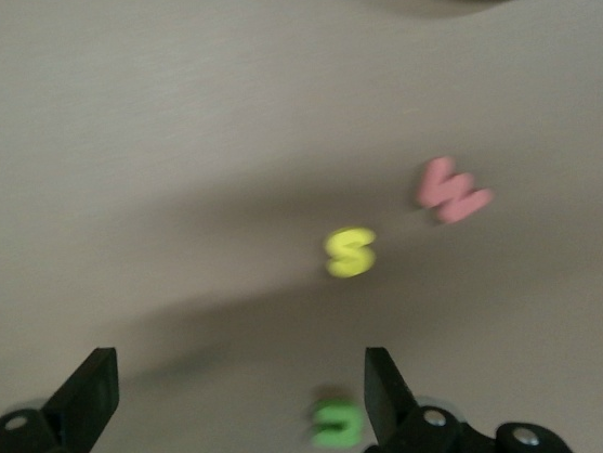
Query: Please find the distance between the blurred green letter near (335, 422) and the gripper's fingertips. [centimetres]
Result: 10.5
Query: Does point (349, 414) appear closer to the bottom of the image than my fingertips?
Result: yes
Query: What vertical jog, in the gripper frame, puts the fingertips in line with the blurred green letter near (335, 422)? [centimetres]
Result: down by 6.9
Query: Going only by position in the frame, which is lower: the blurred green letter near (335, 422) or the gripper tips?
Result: the blurred green letter near (335, 422)
